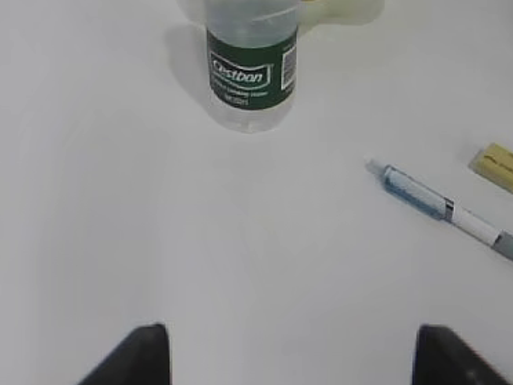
- Which side of the yellow eraser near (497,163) would you tap to send it away from the middle of the picture, right or left?
- Left.
- To move the yellow eraser farther from the middle of the picture, which way would it have to go, left or right?
- Right.
